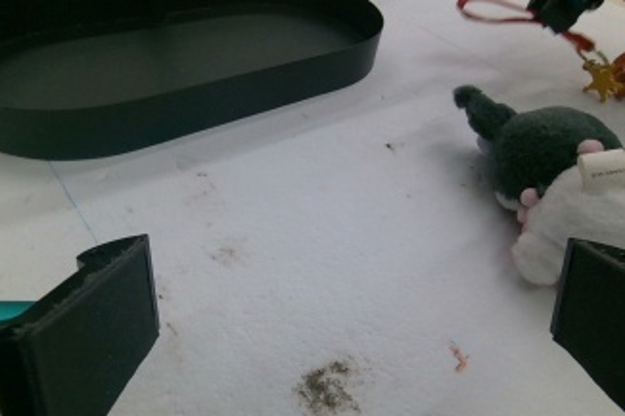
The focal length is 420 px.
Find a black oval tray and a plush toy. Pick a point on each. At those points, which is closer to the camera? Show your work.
Black oval tray: at (85, 79), depth ~ 26.5 cm
Plush toy: at (537, 144), depth ~ 20.0 cm
Comparison: 20.0 < 26.5
Answer: plush toy
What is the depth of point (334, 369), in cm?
15.9
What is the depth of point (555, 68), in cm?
37.7
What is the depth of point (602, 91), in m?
0.334
